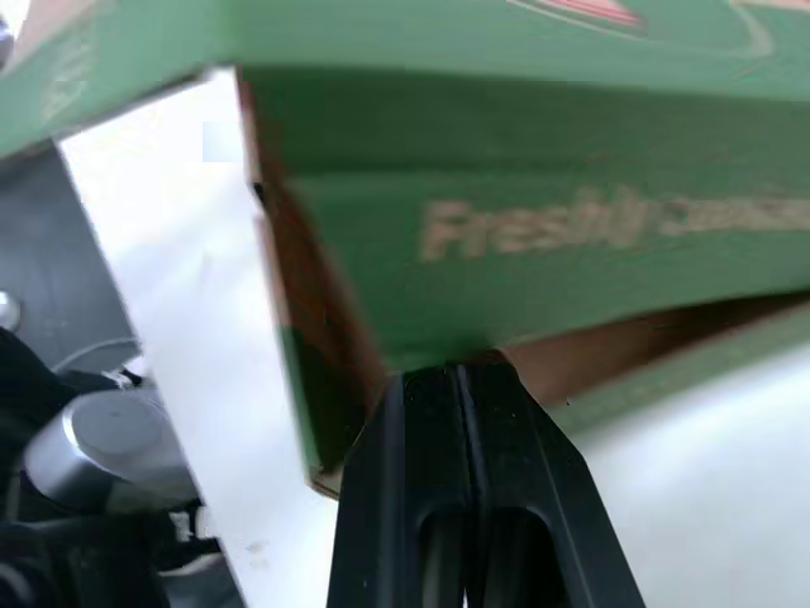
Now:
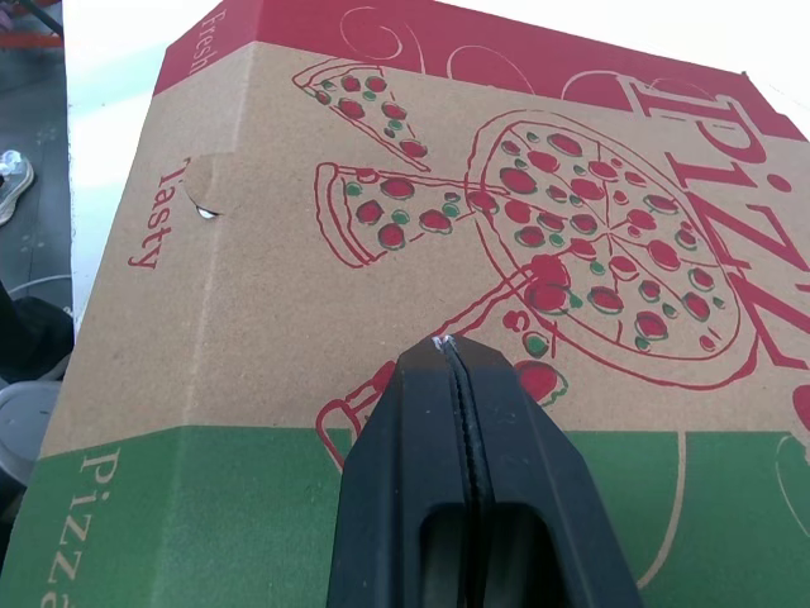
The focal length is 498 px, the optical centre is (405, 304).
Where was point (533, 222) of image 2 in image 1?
out of view
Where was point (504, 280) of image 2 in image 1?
out of view
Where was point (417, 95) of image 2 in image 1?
out of view
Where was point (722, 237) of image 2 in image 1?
out of view
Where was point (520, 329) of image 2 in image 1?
out of view
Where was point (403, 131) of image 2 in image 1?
out of view
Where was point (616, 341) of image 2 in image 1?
out of view
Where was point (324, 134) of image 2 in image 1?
out of view
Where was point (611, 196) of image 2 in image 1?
out of view
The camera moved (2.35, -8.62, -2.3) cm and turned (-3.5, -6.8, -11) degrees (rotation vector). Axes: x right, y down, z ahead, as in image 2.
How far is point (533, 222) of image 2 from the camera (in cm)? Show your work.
Match in image 1: out of view, so can't triangulate
Depth ≈ 13.6 cm
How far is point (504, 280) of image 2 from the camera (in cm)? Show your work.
Match in image 1: out of view, so can't triangulate
Depth ≈ 12.3 cm
